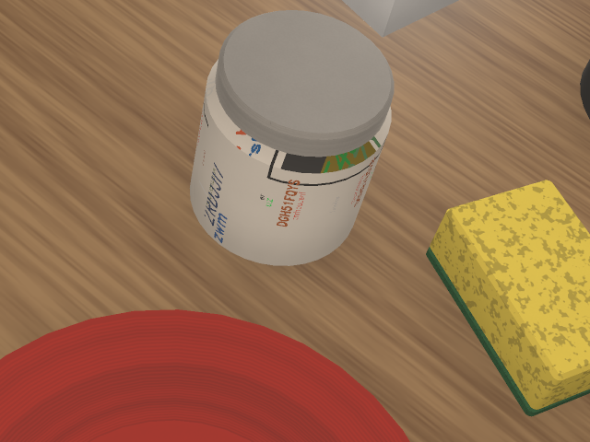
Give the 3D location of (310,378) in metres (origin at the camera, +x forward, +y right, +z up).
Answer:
(0.458, 0.007, -0.069)

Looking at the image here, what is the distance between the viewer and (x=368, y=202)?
1.782 ft

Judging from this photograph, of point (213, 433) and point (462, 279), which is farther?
point (462, 279)

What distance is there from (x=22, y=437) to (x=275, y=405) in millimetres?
106

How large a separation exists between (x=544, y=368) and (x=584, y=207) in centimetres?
13.9

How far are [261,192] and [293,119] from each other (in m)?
0.04

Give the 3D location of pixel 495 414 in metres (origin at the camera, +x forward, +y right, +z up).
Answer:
(0.481, 0.092, -0.089)

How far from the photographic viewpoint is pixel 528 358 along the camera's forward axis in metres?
0.47

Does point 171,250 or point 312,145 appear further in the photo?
point 171,250

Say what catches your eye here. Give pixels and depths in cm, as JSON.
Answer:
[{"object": "jar", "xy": [289, 136], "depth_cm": 43.3}]

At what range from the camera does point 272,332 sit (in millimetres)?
465

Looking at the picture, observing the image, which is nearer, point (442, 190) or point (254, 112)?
point (254, 112)

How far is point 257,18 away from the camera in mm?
469

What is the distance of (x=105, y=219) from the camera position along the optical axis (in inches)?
19.95

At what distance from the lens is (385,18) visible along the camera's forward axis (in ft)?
2.01

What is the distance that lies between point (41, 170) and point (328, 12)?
0.679ft

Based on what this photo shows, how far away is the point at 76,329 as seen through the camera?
17.67 inches

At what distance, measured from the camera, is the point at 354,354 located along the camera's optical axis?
1.596 ft
